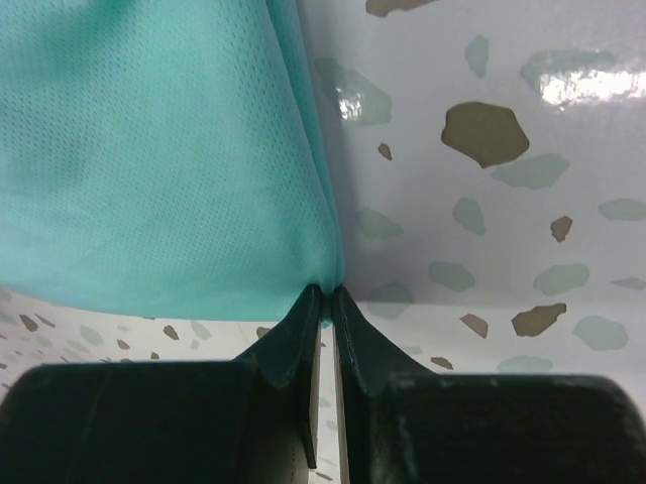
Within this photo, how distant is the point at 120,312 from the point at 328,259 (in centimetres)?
11.1

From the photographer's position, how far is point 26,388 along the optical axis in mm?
33

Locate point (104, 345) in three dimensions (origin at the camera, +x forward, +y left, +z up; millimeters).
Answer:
(240, 138, -59)

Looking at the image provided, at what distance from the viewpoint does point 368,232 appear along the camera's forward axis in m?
0.127

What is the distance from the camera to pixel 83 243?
0.159m

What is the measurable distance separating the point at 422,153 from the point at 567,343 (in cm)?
8.8

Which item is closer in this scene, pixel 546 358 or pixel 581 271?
pixel 581 271

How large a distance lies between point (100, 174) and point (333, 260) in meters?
0.084

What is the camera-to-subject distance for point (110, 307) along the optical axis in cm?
18.0

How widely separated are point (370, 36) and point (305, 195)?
0.045 metres

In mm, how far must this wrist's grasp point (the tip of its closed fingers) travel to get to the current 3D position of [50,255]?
123

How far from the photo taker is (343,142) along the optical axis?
0.109 meters

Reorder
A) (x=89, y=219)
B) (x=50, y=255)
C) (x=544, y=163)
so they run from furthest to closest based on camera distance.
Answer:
(x=50, y=255) > (x=89, y=219) > (x=544, y=163)

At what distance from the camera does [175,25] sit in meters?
0.095

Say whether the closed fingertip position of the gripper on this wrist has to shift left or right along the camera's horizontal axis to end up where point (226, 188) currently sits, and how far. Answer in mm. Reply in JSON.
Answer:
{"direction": "left", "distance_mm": 31}

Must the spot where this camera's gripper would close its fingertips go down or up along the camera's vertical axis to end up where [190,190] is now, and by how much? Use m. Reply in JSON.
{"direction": "up", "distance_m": 0.037}

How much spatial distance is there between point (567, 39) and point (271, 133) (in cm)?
7.0

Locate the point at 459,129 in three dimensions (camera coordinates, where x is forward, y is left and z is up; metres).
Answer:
(0.098, -0.032, 0.030)

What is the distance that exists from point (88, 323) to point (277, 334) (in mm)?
183

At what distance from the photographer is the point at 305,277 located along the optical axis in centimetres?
14.2

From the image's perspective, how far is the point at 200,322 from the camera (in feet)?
0.629

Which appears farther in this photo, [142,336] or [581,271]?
[142,336]

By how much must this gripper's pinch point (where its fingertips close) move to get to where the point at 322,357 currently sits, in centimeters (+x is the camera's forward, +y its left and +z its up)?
(3.4, 0.3, -3.2)

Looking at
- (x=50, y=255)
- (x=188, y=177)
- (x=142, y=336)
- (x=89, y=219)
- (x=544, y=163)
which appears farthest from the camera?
(x=142, y=336)

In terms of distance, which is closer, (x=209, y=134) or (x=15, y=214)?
(x=209, y=134)

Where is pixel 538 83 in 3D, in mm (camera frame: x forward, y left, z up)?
(87, -46, 37)

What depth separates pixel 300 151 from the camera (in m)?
0.107
